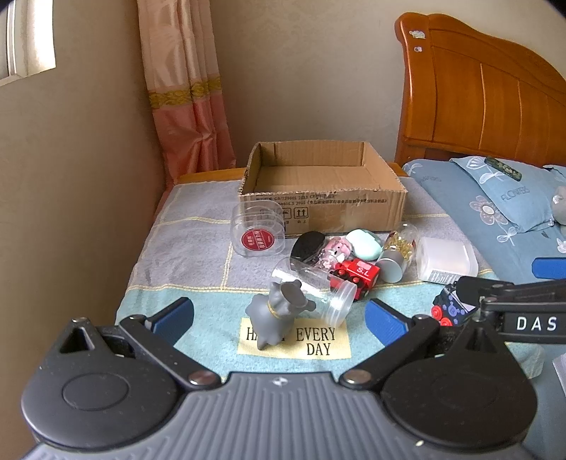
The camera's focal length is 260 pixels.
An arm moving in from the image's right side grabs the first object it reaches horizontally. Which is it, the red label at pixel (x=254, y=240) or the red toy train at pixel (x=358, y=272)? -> The red toy train
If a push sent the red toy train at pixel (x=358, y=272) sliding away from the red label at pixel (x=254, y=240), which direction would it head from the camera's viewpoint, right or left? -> Right
